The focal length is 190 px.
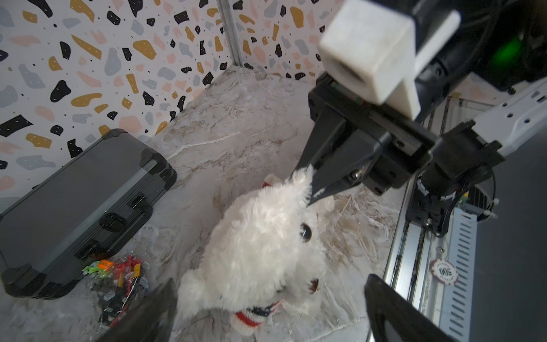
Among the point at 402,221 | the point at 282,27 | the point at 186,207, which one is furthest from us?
the point at 282,27

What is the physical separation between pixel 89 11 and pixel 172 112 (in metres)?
0.289

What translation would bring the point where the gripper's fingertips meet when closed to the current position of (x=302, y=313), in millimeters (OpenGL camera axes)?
(60, -170, -247)

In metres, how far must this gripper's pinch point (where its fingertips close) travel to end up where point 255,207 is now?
0.050

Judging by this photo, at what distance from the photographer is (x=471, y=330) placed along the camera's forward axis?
1.005 ft

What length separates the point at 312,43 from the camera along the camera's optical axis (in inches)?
26.00

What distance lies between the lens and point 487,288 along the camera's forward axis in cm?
33.1

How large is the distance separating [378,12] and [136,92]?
68.6cm

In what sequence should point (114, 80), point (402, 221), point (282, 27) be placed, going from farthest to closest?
1. point (282, 27)
2. point (114, 80)
3. point (402, 221)

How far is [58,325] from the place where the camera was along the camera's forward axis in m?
0.377

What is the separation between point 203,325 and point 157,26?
0.723 meters

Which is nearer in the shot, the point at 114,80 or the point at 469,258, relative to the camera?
the point at 469,258

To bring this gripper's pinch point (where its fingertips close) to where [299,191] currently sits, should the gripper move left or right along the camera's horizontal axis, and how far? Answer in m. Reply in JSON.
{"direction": "right", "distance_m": 0.023}

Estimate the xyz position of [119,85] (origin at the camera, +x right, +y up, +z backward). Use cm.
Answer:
(-41.3, 24.3, -53.0)

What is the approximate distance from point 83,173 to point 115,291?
26.3cm

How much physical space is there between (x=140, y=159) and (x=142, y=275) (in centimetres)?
23.4

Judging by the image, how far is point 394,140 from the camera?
0.139m

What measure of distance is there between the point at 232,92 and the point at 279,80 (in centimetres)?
17.7

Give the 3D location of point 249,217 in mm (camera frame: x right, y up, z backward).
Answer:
(-13, -23, -127)

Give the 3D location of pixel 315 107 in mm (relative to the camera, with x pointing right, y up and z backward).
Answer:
(40, 58, -166)

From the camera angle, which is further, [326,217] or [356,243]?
[326,217]

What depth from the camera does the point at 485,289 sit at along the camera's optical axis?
331mm

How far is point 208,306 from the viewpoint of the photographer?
0.388 ft

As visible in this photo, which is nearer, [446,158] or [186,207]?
[446,158]

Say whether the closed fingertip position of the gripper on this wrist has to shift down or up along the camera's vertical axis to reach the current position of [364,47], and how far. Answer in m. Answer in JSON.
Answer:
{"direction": "up", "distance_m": 0.103}

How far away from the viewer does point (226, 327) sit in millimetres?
343

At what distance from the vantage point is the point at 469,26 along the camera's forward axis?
0.128m
